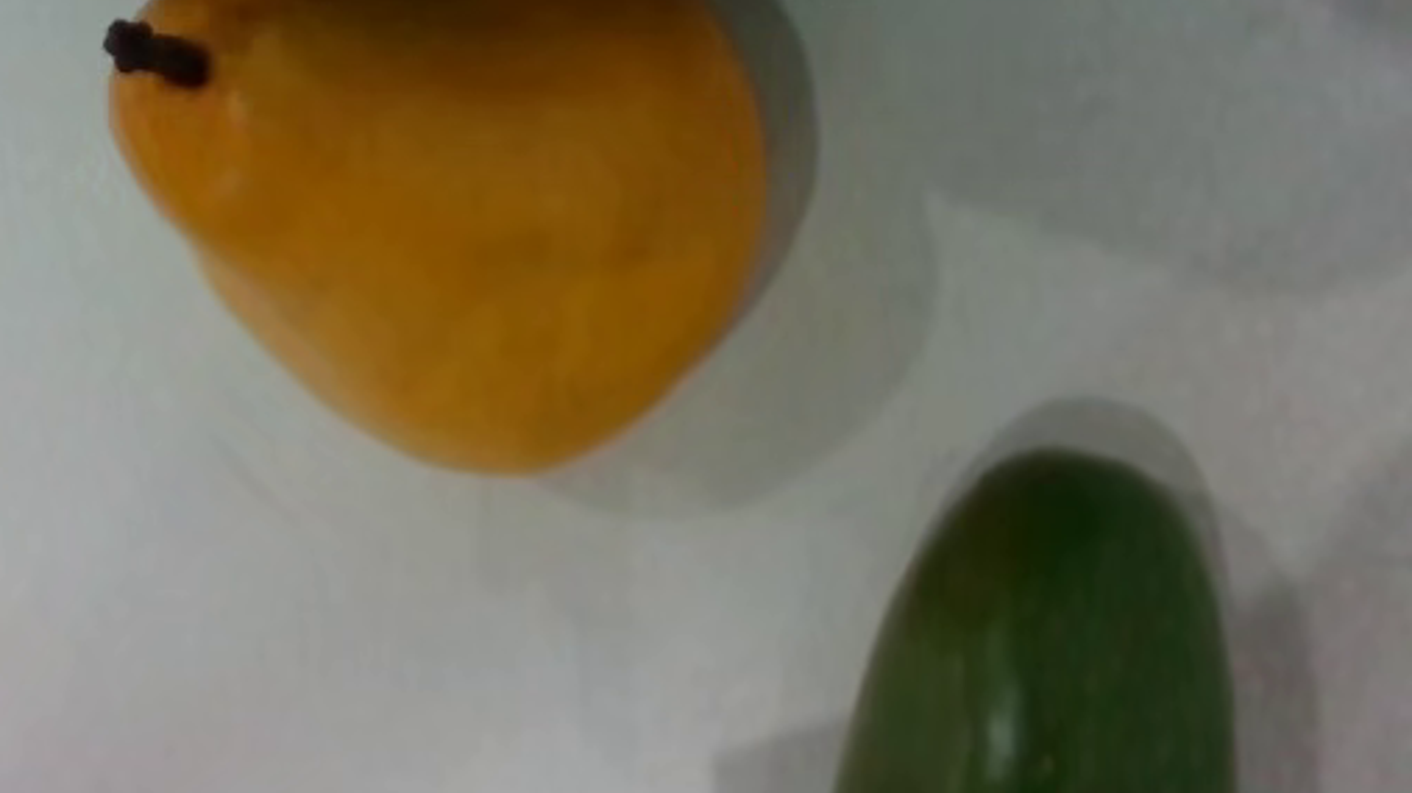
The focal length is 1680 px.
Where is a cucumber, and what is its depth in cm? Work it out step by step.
Position in the image: (1051, 674)
Edges: (878, 645), (1224, 645)
Apparent size = 1224 − 878 = 346 px
Real size ≈ 4.0 cm
Depth = focal length × real size / apparent size = 1680 × 4.0 / 346 = 19.4 cm
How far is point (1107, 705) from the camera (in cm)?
18.9
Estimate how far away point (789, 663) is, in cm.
23.4
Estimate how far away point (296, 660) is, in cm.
25.1
